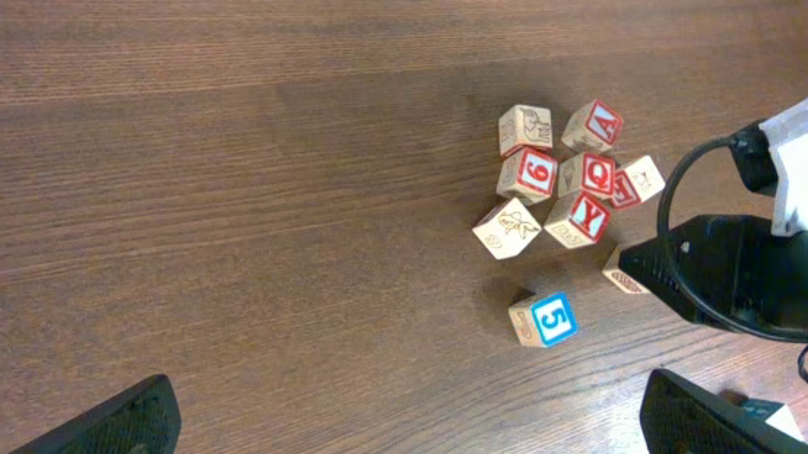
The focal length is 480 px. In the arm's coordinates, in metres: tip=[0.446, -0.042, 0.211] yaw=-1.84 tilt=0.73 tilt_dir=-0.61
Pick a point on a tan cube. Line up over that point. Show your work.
Tan cube: pixel (507, 228)
Where the gripper would land: (311, 357)
Error right in the image ≈ 0.126 m
Error up in the image ≈ 0.089 m
Image right, in the arm's axes = (cos(yaw), sin(yaw)) = (cos(-1.84), sin(-1.84)) = (-0.266, -0.964)
Image up, in the arm's axes = (-sin(yaw), cos(yaw)) = (0.964, -0.266)
Move = error right × image right + error up × image up = 0.126 × (-0.266, -0.964) + 0.089 × (0.964, -0.266) = (0.052, -0.145) m
Goal = tip + move = (0.446, -0.042) + (0.052, -0.145) = (0.498, -0.187) m
Distance to move = √(0.052² + (-0.145)²) = 0.154 m
Lined up before the move (within 0.02 m)? 0.154 ≥ 0.02, so no
